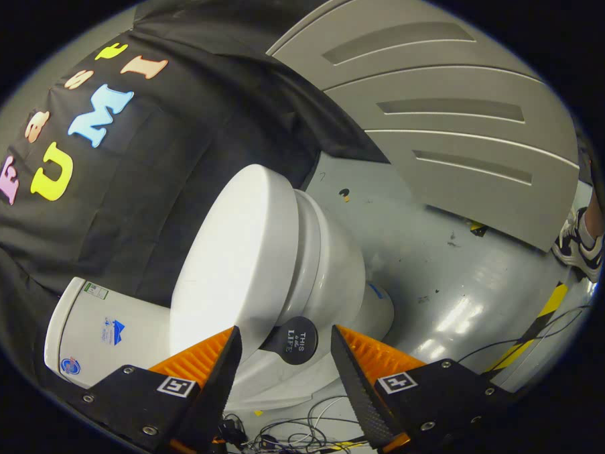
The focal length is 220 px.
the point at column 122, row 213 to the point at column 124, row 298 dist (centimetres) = 61.8
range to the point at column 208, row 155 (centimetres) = 94.9
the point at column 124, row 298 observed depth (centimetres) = 39.3
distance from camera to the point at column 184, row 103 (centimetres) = 77.7
